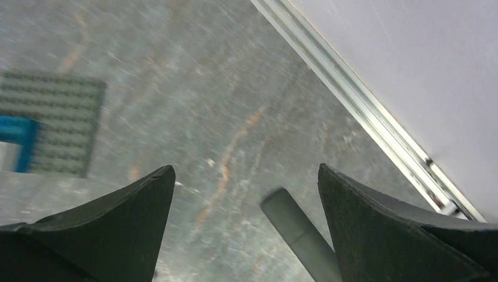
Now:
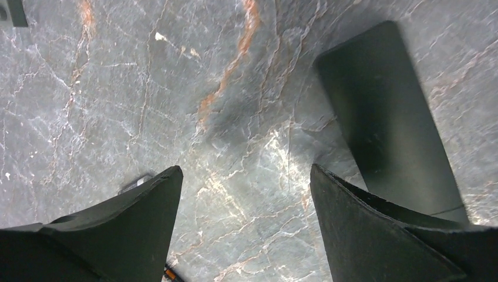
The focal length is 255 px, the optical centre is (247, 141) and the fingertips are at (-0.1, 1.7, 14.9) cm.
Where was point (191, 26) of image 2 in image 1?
[196, 179]
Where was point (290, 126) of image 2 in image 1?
[246, 223]
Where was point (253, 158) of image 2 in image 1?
[227, 244]
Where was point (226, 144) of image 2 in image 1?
[210, 238]
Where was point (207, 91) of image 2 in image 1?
[201, 209]
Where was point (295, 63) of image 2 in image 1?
[245, 194]
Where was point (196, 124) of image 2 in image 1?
[193, 228]
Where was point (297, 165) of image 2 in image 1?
[250, 244]
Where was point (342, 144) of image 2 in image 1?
[271, 228]
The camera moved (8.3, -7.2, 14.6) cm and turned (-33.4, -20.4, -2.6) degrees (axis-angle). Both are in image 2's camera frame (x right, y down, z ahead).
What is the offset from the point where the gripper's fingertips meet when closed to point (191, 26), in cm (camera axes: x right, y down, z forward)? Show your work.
Match in image 1: (196, 179)
Lens distortion: small
Corrected for the turn = (196, 179) rotated by (33.4, 20.4, 2.6) degrees = (292, 21)
Parallax in x = 292 - 191 = 101 px
Pixels from centre = 292 - 247 = 45 px
Depth = (focal length * move right - pixels from centre * move ahead) / parallax = (255 * 8.3 - 45 * 14.6) / 101 = (2116.5 - 657) / 101 = 1459.5 / 101 = 14.5 cm
Right of the camera = (x - centre x) * depth / focal length = (191 - 247) * 14.5 / 255 = -3.2 cm
Down from the camera = (y - centre y) * depth / focal length = (26 - 141) * 14.5 / 255 = -6.5 cm
From the fingertips = (right, down, depth) - fingertips = (-3.2, -6.5, 14.5) - (-0.1, 1.7, 14.9) = (-3.1, -8.2, -0.4) cm
Between the fingers? no
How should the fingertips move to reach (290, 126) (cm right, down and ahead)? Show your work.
Match in image 1: (246, 223)
Lens distortion: small
Corrected for the turn = (246, 223) rotated by (33.4, 20.4, 2.6) degrees = (342, 71)
Parallax in y = 71 - 126 = -55 px
Pixels from centre = 71 - 141 = -70 px
Depth = (focal length * move down - pixels from centre * move ahead) / parallax = (255 * (-7.2) - (-70) * 14.6) / (-55) = (-1836 - (-1022)) / (-55) = -814 / (-55) = 14.8 cm
Right of the camera = (x - centre x) * depth / focal length = (290 - 247) * 14.8 / 255 = 2.5 cm
Down from the camera = (y - centre y) * depth / focal length = (126 - 141) * 14.8 / 255 = -0.9 cm
From the fingertips = (right, down, depth) - fingertips = (2.5, -0.9, 14.8) - (-0.1, 1.7, 14.9) = (2.6, -2.6, -0.1) cm
Between the fingers? no
